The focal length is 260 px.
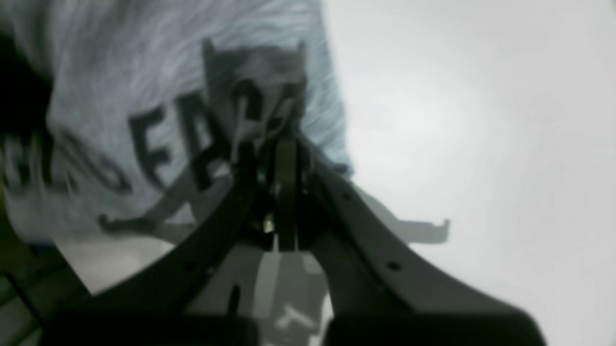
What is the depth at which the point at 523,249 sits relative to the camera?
129 mm

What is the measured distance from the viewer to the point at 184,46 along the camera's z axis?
119 millimetres

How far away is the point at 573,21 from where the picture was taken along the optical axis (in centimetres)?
10.4

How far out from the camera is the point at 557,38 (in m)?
0.106

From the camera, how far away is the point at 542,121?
0.374 feet

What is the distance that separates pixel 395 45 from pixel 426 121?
0.119 ft

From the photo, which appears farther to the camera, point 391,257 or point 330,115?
point 330,115

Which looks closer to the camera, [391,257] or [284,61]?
[391,257]

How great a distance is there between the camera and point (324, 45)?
0.384 ft

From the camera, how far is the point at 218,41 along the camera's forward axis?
117 mm

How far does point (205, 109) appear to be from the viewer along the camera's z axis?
0.413 ft

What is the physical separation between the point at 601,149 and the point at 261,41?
6.12 inches

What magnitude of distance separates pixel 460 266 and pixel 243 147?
0.414 ft

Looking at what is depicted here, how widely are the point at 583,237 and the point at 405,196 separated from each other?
0.084 meters

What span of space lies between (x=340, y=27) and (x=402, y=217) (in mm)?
96

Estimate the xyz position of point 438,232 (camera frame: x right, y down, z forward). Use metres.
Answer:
(0.066, 0.030, 0.134)

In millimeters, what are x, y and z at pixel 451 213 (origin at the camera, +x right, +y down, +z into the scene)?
(71, 20, 130)

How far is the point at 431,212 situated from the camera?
0.132m

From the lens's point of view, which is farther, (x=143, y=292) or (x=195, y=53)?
(x=195, y=53)

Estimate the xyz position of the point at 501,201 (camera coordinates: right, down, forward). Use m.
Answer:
(0.092, 0.013, 0.125)

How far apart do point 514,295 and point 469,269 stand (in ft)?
0.088
